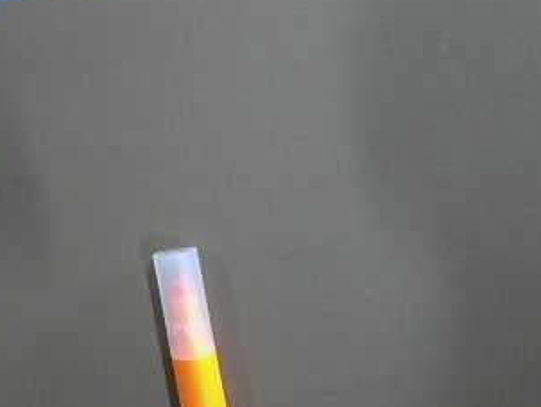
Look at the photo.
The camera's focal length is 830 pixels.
Is the spot at (328, 77) less than 5 in from the camera? Answer yes or no.

No

If I'm looking through this camera, how far away is the spot at (493, 185)? A rough figure will do. Tell me briefly.

Estimated at 12 in.

Where along the depth axis is the spot at (332, 302), counting from the camera? A rough figure will do. Tell me briefly.

I'd estimate 12 in.

Depth to the spot at (461, 388), please. A rough figure will do. Tell me briefly.

I'd estimate 12 in.

